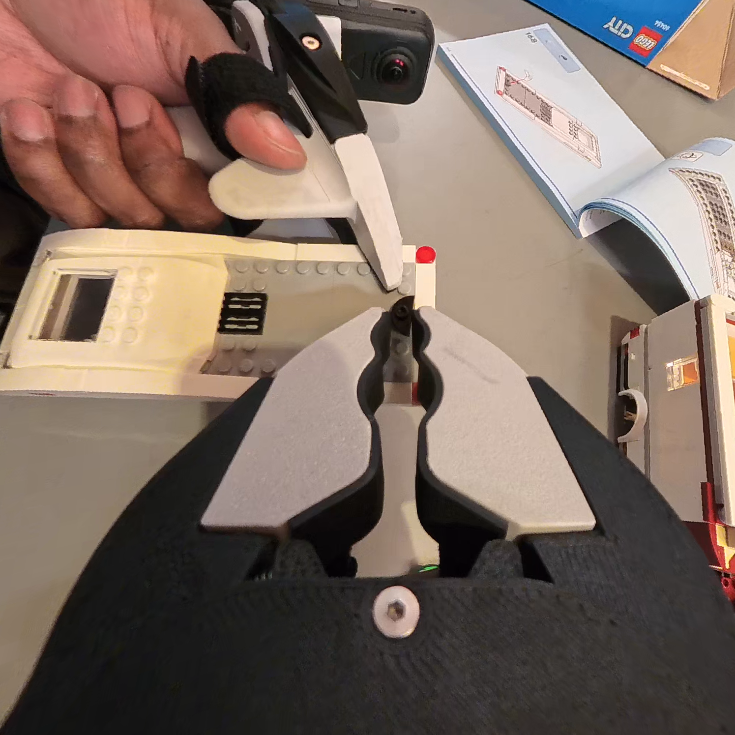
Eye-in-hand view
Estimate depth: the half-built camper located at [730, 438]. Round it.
0.16 metres
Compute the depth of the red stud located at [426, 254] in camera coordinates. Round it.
0.15 metres
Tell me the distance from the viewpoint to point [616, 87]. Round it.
0.32 metres
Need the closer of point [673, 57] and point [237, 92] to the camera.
point [237, 92]
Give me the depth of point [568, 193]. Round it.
0.27 metres
